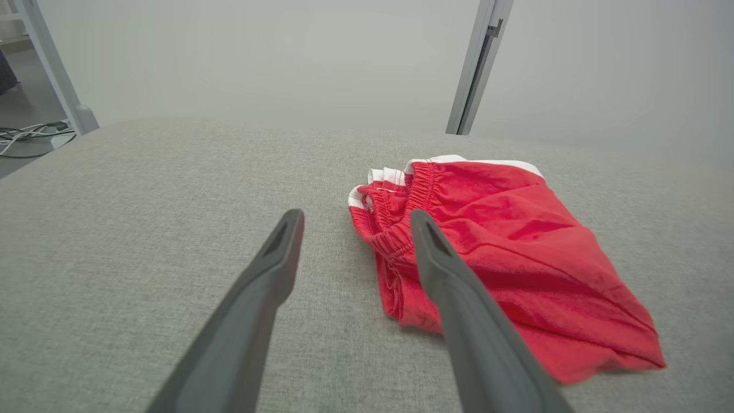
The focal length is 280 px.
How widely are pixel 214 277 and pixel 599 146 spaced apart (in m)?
0.904

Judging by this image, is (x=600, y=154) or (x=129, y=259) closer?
(x=129, y=259)

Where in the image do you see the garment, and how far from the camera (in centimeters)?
(504, 258), 15.3 centimeters

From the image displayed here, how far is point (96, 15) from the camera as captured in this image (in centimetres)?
57.4

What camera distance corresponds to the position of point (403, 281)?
0.540 feet

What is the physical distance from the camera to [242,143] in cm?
33.8

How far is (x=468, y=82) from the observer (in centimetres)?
64.9

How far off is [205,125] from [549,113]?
737 millimetres

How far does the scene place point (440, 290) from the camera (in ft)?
0.253

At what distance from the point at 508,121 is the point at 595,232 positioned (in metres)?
0.527

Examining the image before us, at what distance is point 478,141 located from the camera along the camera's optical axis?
40.3cm

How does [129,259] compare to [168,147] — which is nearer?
[129,259]

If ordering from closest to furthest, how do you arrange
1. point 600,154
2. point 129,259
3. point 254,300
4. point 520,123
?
point 254,300
point 129,259
point 600,154
point 520,123

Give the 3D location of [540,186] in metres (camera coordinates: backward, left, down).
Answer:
(-0.225, -0.138, -0.008)

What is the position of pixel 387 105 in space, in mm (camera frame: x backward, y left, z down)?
(-680, -49, -221)

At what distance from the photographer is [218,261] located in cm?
19.6

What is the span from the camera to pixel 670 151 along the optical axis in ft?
2.336

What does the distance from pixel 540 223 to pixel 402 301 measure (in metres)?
0.117
